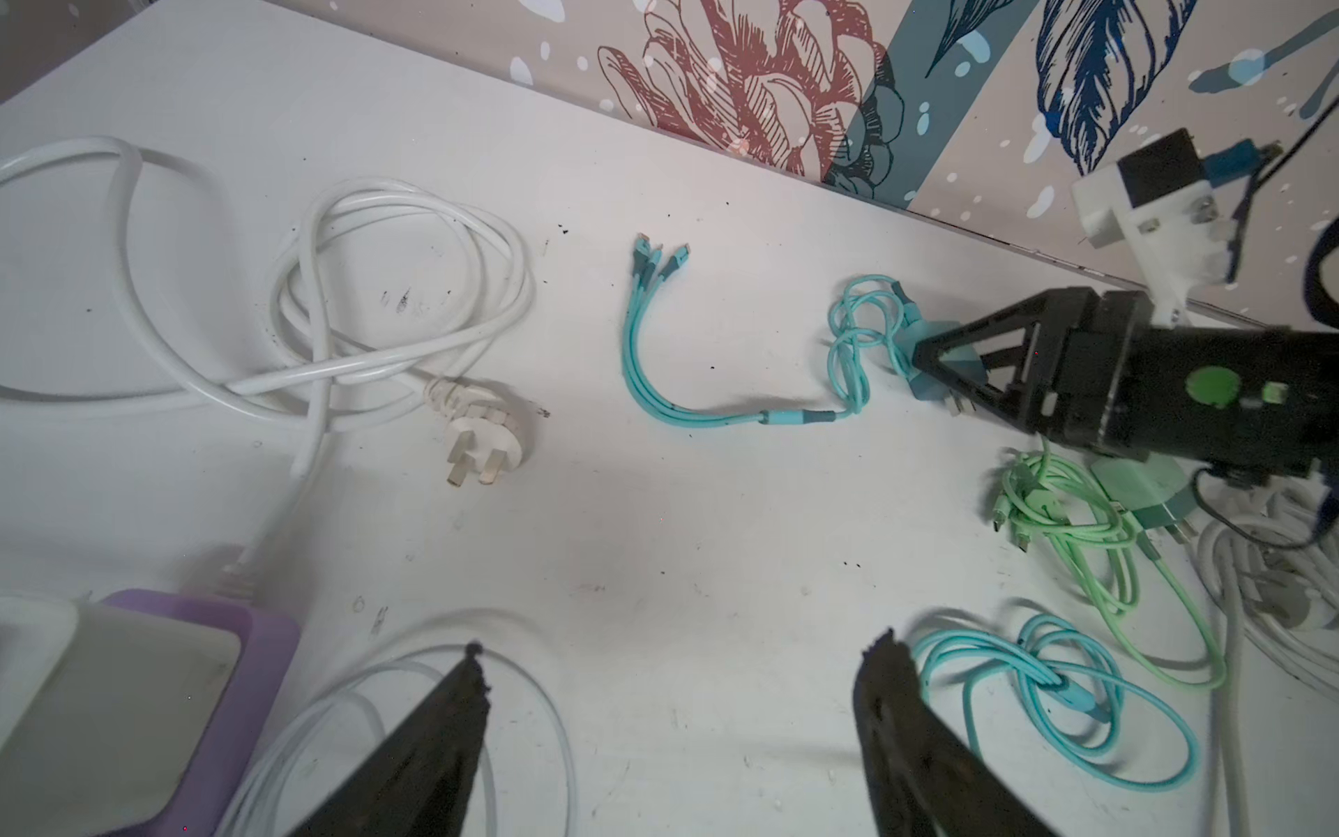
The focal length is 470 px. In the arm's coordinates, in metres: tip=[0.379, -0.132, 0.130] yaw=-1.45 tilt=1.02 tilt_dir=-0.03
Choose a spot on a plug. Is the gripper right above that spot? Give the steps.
Plug: pixel (485, 448)
Spot straight below the gripper: (591, 697)
Offset right in the image ≈ -0.057 m
Offset up in the image ≈ 0.090 m
Image right, in the arm's axes = (cos(yaw), sin(yaw)) = (cos(-1.45), sin(-1.45)) = (0.121, -0.993)
Image up, in the arm's axes = (-sin(yaw), cos(yaw)) = (0.993, 0.121)
Move = offset right · image right + offset up · image up = -0.057 · (0.121, -0.993) + 0.090 · (0.993, 0.121) = (0.082, 0.067) m
Goal = tip + move = (0.379, -0.132) + (0.082, 0.067) = (0.461, -0.065) m
Distance to move = √(0.082² + 0.067²) = 0.106 m
Lined up (within 0.02 m)? 0.106 ≥ 0.02, so no
